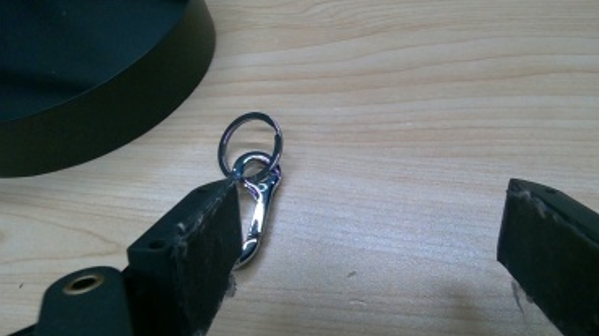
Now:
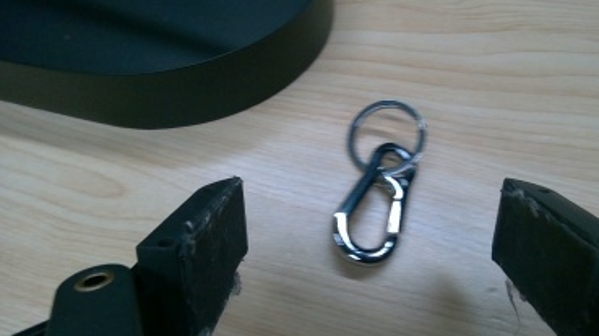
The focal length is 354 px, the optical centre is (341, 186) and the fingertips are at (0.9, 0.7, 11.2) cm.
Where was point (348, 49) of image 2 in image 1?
[227, 73]
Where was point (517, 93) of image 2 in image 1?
[383, 88]
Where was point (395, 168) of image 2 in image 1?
[259, 174]
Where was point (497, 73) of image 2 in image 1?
[366, 73]
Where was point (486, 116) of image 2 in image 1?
[353, 113]
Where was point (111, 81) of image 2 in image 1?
out of view
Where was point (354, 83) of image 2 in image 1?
[231, 103]
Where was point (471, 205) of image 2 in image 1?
[335, 198]
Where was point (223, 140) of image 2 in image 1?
[105, 175]
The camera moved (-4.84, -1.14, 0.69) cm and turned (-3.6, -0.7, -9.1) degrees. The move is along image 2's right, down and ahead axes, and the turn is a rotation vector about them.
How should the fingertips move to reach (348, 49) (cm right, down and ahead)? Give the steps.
In image 1: (227, 73)
Lens distortion: small
Without the rotation = (227, 73) rotated by (3.6, 0.7, 9.1) degrees = (251, 32)
Shift in x = 251 - 348 = -97 px
Pixels from centre = 251 - 341 = -90 px
Depth = (focal length * move right - pixels from centre * move ahead) / shift = (354 * (-4.84) - (-90) * 0.69) / (-97) = (-1713.36 - (-62.1)) / (-97) = -1651.26 / (-97) = 17.0 cm
Right of the camera = (x - centre x) * depth / focal length = (348 - 341) * 17.0 / 354 = 0.3 cm
Down from the camera = (y - centre y) * depth / focal length = (49 - 186) * 17.0 / 354 = -6.6 cm
From the fingertips = (right, down, depth) - fingertips = (0.3, -6.6, 17.0) - (0.9, 0.7, 11.2) = (-0.6, -7.3, 5.8) cm
Is that point where the fingertips would close? no
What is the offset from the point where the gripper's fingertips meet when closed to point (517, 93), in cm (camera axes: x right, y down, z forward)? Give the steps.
In image 1: (383, 88)
Lens distortion: small
Without the rotation = (383, 88) rotated by (3.6, 0.7, 9.1) degrees = (405, 72)
Shift in x = 405 - 517 = -112 px
Pixels from centre = 405 - 341 = 64 px
Depth = (focal length * move right - pixels from centre * move ahead) / shift = (354 * (-4.84) - 64 * 0.69) / (-112) = (-1713.36 - 44.16) / (-112) = -1757.52 / (-112) = 15.7 cm
Right of the camera = (x - centre x) * depth / focal length = (517 - 341) * 15.7 / 354 = 7.8 cm
Down from the camera = (y - centre y) * depth / focal length = (93 - 186) * 15.7 / 354 = -4.1 cm
From the fingertips = (right, down, depth) - fingertips = (7.8, -4.1, 15.7) - (0.9, 0.7, 11.2) = (6.9, -4.8, 4.5) cm
Is that point where the fingertips would close? no
